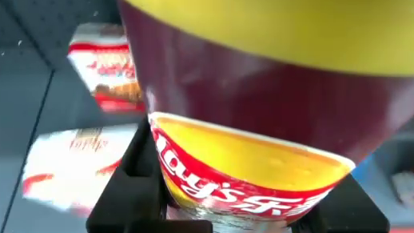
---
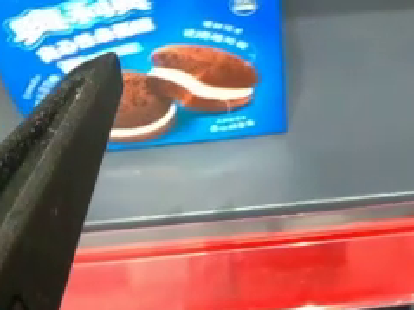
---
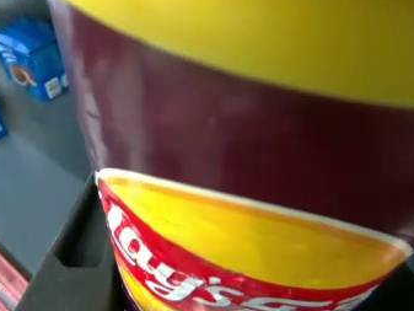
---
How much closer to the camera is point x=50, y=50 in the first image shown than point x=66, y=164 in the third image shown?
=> 0.095m
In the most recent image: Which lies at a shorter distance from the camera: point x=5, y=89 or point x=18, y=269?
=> Point x=18, y=269
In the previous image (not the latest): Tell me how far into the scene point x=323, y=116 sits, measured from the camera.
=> 0.250m
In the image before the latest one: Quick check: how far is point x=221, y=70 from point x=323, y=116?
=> 0.059m
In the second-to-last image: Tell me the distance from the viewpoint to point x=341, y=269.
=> 0.227m
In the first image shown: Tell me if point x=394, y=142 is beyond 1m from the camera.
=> No
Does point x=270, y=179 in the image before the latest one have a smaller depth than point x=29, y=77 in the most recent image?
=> Yes
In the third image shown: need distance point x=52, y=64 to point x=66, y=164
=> 0.179m
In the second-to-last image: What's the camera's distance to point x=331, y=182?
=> 0.228m
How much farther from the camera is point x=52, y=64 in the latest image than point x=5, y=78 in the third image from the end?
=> 0.166m
